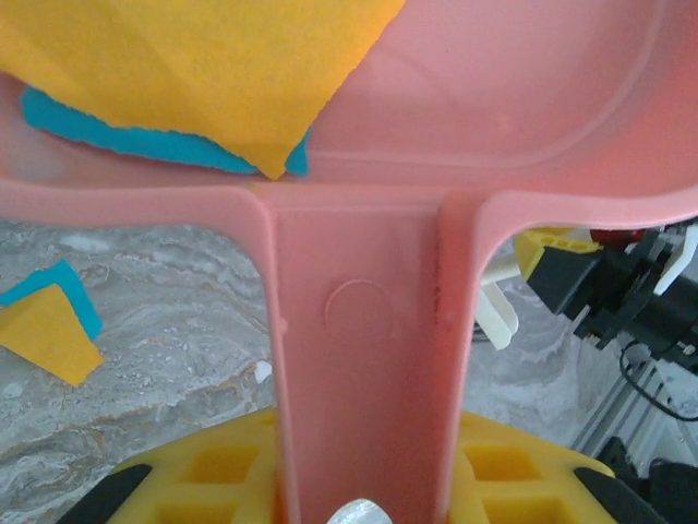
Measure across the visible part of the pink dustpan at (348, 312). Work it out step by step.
Physical size ≈ 7.1 cm
Opposite edges: (348, 80), (348, 500)
Apparent size = 500 - 80 = 420 px
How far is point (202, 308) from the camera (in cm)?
37.1
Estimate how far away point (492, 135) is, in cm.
8.3
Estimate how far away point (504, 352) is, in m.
0.565
